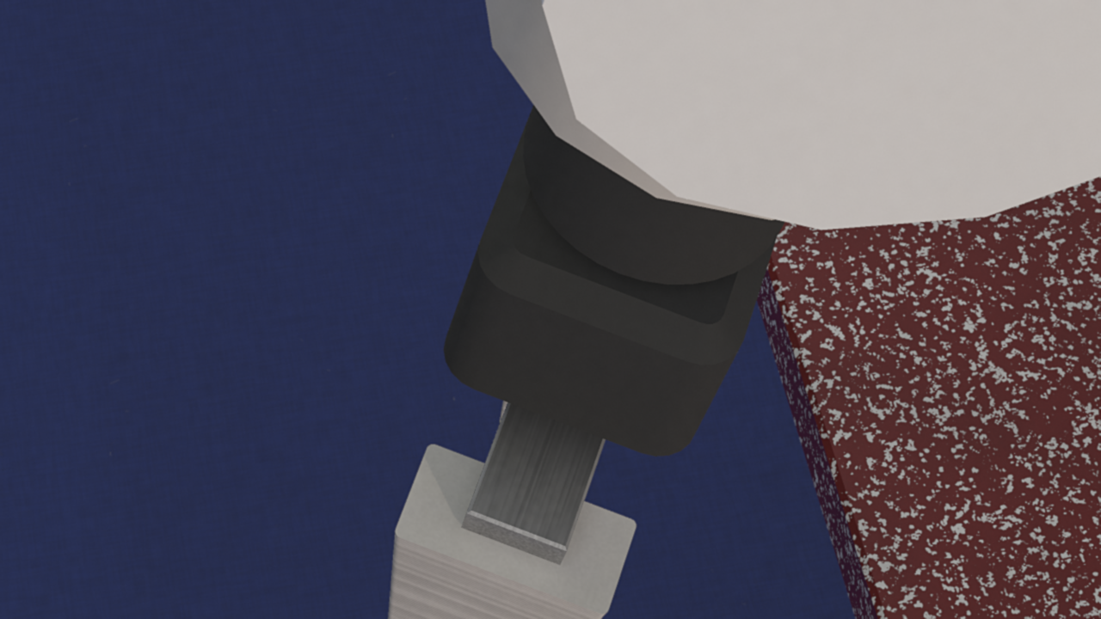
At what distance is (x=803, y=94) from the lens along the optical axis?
359 millimetres

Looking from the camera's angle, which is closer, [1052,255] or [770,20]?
[770,20]

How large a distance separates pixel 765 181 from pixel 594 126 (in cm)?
2.6

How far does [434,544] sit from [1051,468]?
19.51 inches

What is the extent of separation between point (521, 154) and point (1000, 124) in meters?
0.120

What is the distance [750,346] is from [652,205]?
1436 millimetres

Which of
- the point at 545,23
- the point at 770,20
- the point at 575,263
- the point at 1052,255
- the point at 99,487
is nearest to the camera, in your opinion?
the point at 770,20

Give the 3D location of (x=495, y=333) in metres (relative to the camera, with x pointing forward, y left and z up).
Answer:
(0.470, 0.009, -0.004)

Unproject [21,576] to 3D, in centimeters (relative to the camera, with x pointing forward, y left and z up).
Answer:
(176.3, 30.9, -15.6)

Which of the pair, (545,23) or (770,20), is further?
(545,23)

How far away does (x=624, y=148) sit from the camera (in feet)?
1.193

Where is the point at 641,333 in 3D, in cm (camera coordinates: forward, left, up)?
(46.0, -1.4, -0.4)

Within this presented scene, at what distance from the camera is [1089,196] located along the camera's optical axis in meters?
1.008

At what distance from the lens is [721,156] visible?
367 millimetres

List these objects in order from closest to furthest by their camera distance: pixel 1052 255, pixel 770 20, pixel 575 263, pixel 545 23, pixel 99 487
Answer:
pixel 770 20 → pixel 545 23 → pixel 575 263 → pixel 1052 255 → pixel 99 487

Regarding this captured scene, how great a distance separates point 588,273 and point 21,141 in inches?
60.50

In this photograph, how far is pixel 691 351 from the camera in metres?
0.460

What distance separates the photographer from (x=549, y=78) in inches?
16.15

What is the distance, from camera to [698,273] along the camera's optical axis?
456 mm

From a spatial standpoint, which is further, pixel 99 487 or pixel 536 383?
pixel 99 487

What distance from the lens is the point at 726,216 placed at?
0.443 metres

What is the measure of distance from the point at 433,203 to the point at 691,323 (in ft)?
4.846

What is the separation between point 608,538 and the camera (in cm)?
48.8
